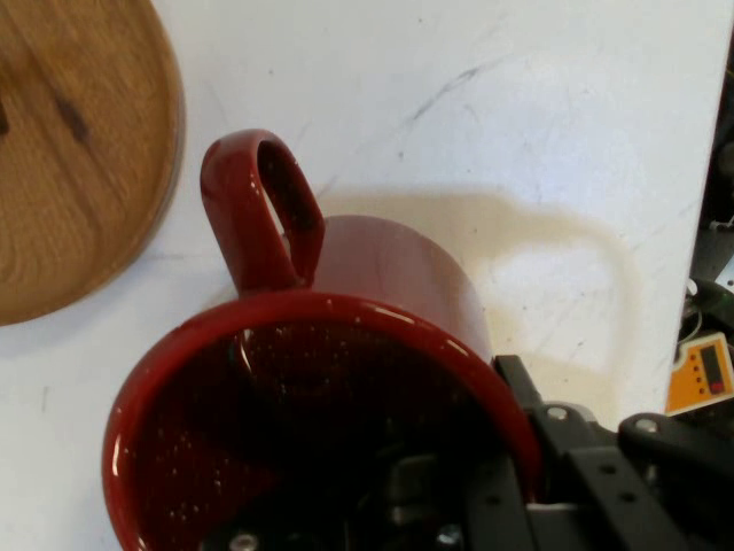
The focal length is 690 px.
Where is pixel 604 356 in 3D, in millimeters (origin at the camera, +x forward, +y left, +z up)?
(250, -85, -29)

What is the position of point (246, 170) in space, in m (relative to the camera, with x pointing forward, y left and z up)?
(0.129, 0.023, 0.020)

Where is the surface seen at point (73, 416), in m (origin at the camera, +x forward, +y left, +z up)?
(0.262, 0.110, -0.053)

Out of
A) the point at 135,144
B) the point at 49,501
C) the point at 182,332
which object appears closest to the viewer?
the point at 182,332

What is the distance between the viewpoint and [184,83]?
0.245m

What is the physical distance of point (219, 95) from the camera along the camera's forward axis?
0.806ft

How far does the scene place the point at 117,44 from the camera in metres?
0.233

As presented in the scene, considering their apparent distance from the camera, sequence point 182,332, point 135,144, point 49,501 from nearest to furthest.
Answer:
point 182,332, point 135,144, point 49,501

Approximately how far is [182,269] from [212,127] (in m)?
0.052

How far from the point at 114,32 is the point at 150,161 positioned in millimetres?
43

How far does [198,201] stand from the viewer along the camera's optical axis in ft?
0.820

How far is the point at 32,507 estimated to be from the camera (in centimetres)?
26.7

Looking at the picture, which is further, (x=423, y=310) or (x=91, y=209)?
(x=91, y=209)

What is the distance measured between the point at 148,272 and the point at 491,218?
4.95 inches

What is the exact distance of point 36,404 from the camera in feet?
0.860

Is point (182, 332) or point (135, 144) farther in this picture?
point (135, 144)

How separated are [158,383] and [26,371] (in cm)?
16.0

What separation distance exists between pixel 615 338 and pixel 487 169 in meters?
0.076

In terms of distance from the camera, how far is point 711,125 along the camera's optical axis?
24.0 cm

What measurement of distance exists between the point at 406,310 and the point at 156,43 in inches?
6.12

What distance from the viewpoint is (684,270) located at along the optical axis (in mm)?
246

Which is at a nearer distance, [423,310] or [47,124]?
[423,310]

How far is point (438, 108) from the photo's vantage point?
0.797 ft
